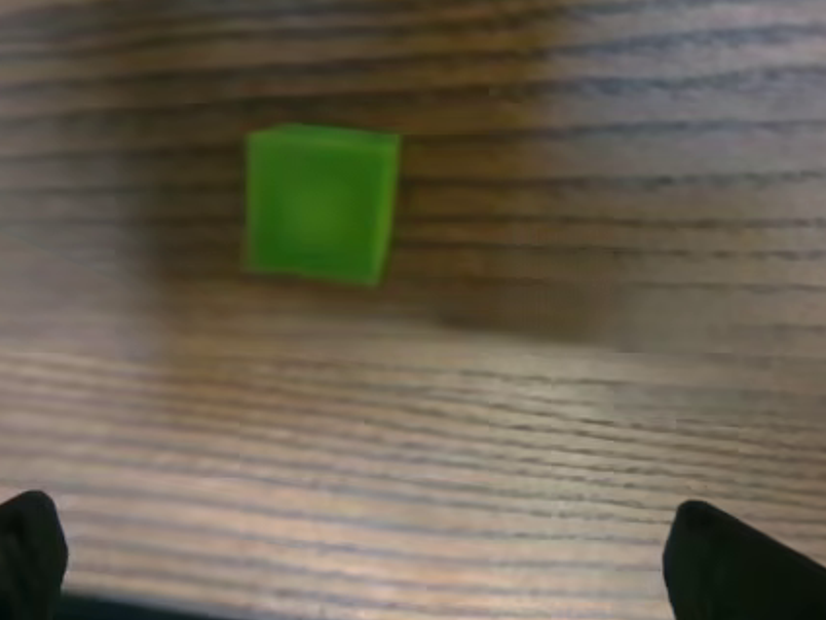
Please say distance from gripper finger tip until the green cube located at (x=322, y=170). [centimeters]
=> Around 6.4 centimeters
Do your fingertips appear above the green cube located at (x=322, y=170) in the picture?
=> No
